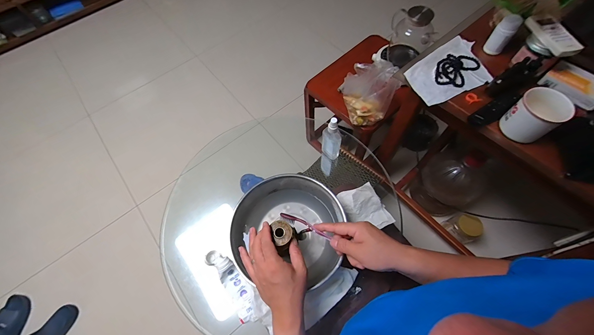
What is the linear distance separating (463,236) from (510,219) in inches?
7.04

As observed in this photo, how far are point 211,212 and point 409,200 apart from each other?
105.8cm

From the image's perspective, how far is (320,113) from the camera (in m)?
1.182

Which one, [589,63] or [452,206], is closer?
[589,63]

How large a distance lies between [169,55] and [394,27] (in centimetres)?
160.0

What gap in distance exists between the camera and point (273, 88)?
1780 millimetres

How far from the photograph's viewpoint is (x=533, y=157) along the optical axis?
0.542 meters

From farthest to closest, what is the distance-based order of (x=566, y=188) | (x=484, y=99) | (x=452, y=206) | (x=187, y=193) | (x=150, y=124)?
(x=150, y=124), (x=187, y=193), (x=452, y=206), (x=484, y=99), (x=566, y=188)

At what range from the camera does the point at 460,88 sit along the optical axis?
0.651m

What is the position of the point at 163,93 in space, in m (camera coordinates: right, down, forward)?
(-1.037, -0.568, 1.931)

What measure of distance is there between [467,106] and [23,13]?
9.413ft

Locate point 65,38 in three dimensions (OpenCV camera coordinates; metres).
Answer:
(-1.721, -0.959, 1.851)

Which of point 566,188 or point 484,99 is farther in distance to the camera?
point 484,99

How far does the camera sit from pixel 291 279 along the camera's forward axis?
1.372 ft

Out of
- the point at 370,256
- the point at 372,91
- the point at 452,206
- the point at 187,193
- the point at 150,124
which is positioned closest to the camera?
the point at 370,256

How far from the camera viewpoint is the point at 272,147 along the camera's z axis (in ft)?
4.706

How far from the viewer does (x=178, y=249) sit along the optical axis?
1.342 m

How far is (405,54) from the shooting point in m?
0.959

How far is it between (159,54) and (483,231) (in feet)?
7.342

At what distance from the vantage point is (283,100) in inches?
65.95

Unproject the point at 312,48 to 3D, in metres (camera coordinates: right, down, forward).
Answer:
(0.137, -1.021, 2.148)

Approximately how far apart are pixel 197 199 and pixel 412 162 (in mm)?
1189

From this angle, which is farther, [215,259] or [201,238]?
[201,238]
